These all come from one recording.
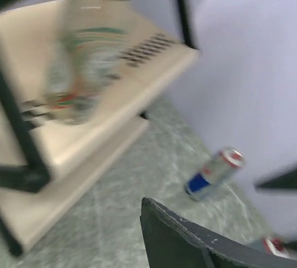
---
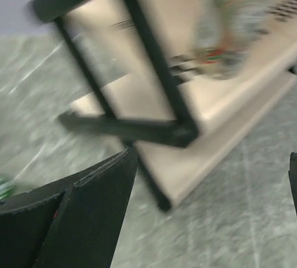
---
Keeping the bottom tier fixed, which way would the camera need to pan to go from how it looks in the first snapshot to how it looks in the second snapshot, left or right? Left.
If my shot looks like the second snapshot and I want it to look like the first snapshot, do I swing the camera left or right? Right.
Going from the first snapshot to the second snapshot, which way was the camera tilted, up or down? Down.
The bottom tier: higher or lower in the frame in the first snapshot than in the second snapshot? Lower.
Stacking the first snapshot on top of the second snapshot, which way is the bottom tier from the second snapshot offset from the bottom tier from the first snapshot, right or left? Right.
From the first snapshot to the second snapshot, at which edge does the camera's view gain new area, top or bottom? Bottom.
